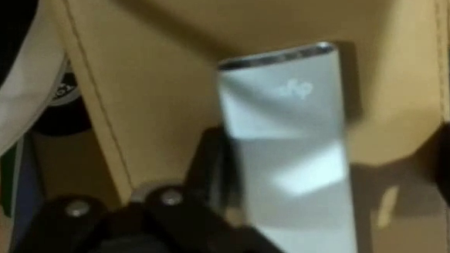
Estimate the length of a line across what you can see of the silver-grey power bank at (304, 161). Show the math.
Actual size ≈ 3.0 cm
Endpoints: (237, 168), (346, 158)
Apparent size = √((346 − 237)² + (168 − 158)²) = 109 px
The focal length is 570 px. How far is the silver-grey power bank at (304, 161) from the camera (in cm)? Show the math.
Distance from the camera = focal length × actual size / apparent size = 570 × 3.0 / 109 = 15.7 cm
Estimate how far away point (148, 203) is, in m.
0.123
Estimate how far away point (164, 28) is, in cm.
14.3
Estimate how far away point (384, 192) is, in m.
0.166
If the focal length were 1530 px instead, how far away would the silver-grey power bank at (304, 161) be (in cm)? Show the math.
Distance from the camera = focal length × actual size / apparent size = 1530 × 3.0 / 109 = 42.1 cm
